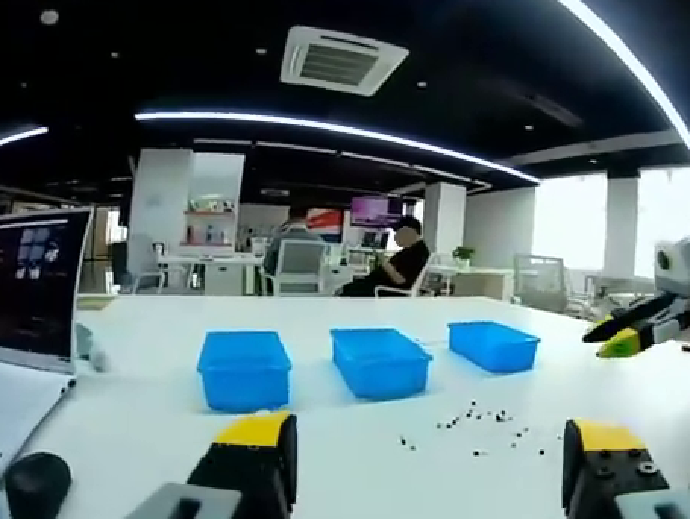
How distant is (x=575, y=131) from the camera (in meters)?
2.790

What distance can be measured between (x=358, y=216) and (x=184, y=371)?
3.335 meters

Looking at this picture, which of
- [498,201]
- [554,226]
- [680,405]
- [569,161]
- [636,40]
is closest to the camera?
[680,405]

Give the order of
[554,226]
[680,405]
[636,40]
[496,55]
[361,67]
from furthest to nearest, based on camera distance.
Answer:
[554,226]
[361,67]
[496,55]
[636,40]
[680,405]

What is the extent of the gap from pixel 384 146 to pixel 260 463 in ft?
15.347

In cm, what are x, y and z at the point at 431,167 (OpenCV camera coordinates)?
(127.6, -141.9, 462.6)

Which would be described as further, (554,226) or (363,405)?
(554,226)

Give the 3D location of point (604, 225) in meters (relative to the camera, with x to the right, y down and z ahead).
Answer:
(3.622, -0.549, 3.424)

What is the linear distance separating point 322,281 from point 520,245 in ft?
10.694

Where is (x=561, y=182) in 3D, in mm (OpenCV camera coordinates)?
(3279, -1258, 4016)

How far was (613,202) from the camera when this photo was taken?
3281 millimetres

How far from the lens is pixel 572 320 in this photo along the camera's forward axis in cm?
87.0

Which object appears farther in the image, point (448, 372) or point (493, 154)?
point (493, 154)

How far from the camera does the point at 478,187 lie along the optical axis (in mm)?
4940

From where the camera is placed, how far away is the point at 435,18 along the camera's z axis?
5.641ft

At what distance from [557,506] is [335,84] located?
3.106m

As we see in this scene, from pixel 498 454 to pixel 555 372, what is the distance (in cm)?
30.2

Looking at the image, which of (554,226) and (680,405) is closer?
(680,405)

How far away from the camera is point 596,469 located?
49 mm

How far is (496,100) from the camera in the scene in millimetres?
2674

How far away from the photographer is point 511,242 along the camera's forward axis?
4.515m

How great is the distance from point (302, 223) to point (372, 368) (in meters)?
2.693

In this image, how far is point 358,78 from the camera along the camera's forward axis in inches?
98.65
